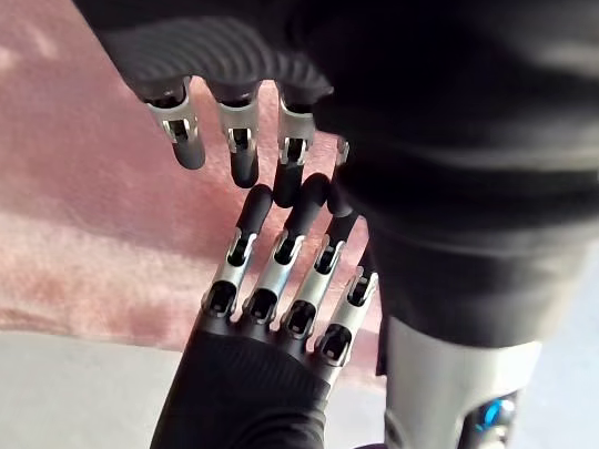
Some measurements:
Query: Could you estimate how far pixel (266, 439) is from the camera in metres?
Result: 0.113
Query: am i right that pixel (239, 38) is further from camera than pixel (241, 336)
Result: no
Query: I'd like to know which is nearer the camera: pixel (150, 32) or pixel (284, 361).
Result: pixel (150, 32)
